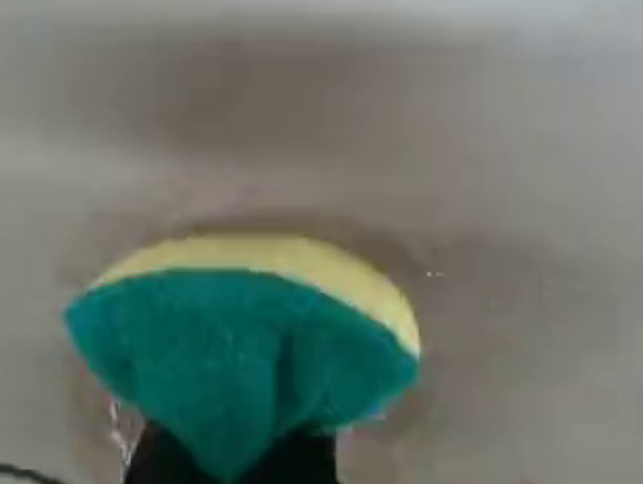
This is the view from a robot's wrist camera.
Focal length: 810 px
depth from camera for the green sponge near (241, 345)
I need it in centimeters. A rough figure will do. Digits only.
13
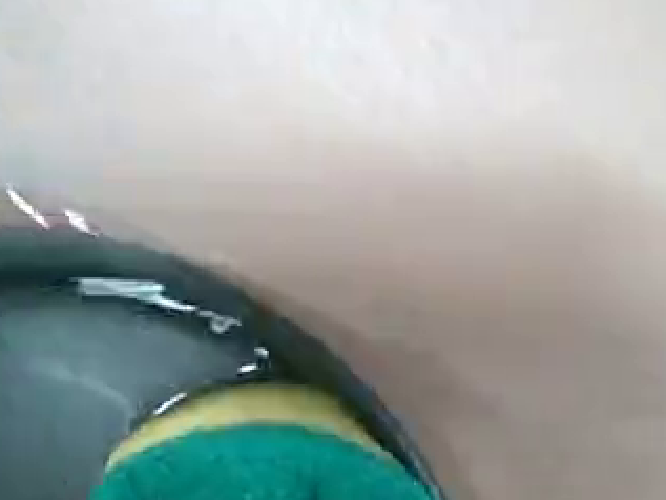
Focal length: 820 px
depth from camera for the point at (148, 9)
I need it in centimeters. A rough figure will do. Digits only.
16
